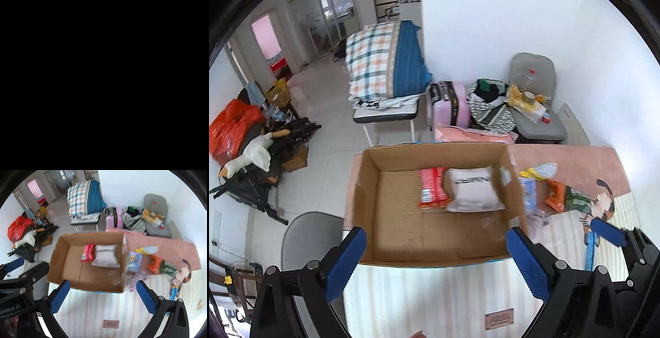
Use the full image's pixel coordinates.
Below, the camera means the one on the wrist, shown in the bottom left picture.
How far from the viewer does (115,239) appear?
38.8cm

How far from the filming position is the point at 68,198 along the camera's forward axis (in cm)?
86.1

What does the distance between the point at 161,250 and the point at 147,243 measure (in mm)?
108

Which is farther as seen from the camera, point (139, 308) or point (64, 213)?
point (64, 213)

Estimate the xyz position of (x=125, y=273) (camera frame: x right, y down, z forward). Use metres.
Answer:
(0.079, 0.054, 0.260)

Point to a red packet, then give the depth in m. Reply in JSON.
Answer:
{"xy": [87, 254], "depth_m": 0.386}

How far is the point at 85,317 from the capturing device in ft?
0.967

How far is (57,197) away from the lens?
2.882 m

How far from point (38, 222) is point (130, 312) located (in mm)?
2206

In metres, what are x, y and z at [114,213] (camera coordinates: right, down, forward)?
(0.153, -0.547, 0.881)

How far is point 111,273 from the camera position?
1.201 ft

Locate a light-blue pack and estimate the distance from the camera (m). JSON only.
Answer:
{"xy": [133, 260], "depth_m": 0.341}

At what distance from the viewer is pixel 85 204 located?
0.847m

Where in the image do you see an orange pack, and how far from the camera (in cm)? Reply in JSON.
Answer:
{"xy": [154, 265], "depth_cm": 32.4}

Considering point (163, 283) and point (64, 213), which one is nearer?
point (163, 283)

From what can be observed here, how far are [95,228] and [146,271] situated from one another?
1345mm

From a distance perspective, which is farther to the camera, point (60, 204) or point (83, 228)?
point (60, 204)

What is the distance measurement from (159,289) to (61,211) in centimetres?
299.6

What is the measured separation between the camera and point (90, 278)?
0.366 m

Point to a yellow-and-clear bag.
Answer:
[147, 249]

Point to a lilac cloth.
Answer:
(137, 280)

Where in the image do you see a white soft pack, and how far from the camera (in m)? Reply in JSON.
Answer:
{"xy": [106, 255], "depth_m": 0.343}

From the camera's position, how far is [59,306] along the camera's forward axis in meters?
0.072
